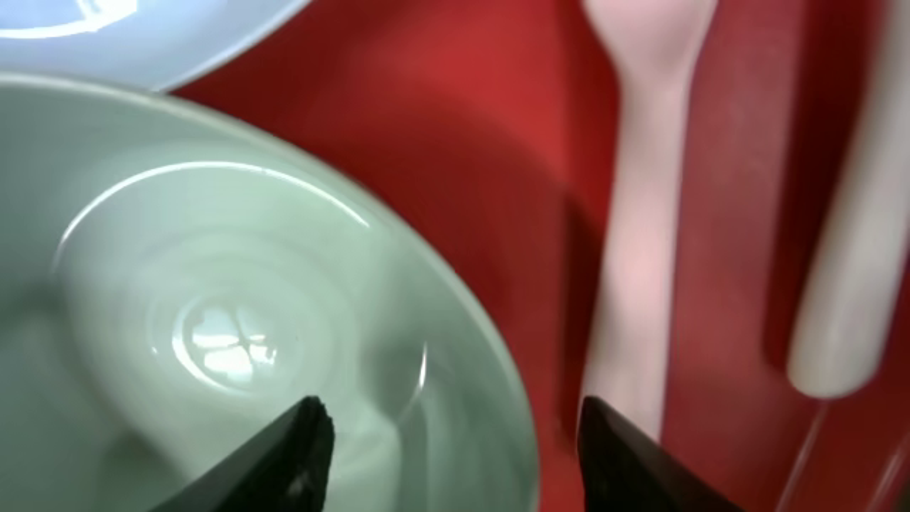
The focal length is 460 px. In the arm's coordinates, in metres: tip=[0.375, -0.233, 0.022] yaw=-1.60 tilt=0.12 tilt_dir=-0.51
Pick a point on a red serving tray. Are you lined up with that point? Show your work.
Red serving tray: at (444, 94)
Going straight down, the gripper lands at: (449, 387)
Error right in the picture ≈ -0.001 m
Error up in the picture ≈ 0.063 m
Picture right, in the arm's axes = (cos(yaw), sin(yaw)) = (cos(-1.60), sin(-1.60)) = (-0.029, -1.000)
Picture up, in the arm's axes = (-sin(yaw), cos(yaw)) = (1.000, -0.029)
Move = error right × picture right + error up × picture up = -0.001 × (-0.029, -1.000) + 0.063 × (1.000, -0.029) = (0.063, -0.001) m
New position = tip + move = (0.375, -0.233) + (0.063, -0.001) = (0.438, -0.234) m
Length of the move = √(0.063² + (-0.001)²) = 0.063 m
Lined up (within 0.02 m)? 0.063 ≥ 0.02, so no
